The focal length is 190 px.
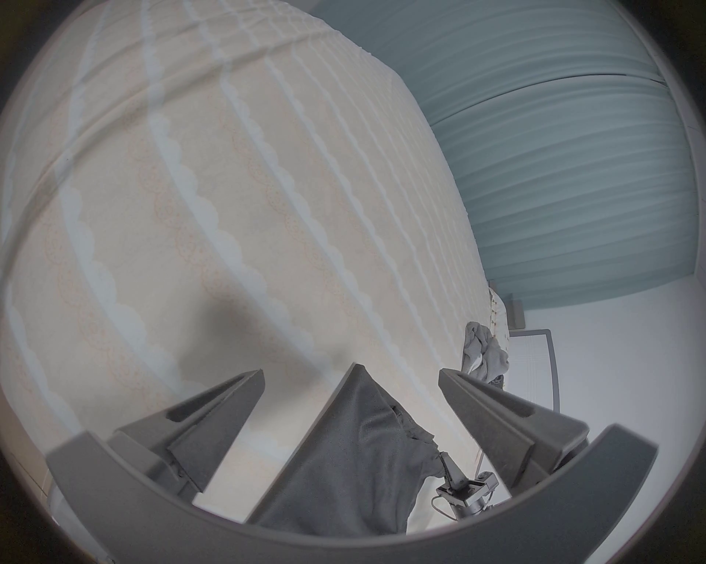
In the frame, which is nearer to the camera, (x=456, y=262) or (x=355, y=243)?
(x=355, y=243)

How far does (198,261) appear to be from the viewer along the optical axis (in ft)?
0.323

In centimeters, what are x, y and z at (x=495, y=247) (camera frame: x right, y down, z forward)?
(110.5, -27.1, 124.1)

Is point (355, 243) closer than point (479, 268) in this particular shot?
Yes

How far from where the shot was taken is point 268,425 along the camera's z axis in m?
0.110

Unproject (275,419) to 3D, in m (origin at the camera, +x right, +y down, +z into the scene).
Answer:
(-0.056, 0.099, 0.114)

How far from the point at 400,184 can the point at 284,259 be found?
27.5cm

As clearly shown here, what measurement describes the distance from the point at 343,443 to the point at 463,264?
64.4cm

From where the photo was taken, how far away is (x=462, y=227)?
2.354ft

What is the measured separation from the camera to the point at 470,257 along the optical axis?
74.8 centimetres

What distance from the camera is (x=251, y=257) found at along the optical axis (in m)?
0.125

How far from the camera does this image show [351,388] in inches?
6.17

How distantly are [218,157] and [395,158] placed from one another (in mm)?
326

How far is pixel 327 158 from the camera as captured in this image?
192 millimetres

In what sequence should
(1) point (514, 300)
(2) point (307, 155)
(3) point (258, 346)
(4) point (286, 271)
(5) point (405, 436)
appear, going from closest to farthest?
(3) point (258, 346)
(4) point (286, 271)
(2) point (307, 155)
(5) point (405, 436)
(1) point (514, 300)

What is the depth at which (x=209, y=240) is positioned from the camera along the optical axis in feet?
0.343

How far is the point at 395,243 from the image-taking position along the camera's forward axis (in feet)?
0.883

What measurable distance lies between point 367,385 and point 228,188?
207 mm

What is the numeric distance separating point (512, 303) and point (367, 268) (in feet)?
6.116

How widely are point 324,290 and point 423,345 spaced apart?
212 mm

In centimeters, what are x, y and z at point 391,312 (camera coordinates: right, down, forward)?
(4.9, 3.8, 23.6)

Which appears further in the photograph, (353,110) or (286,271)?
(353,110)

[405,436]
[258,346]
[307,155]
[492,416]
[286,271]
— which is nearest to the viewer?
[492,416]
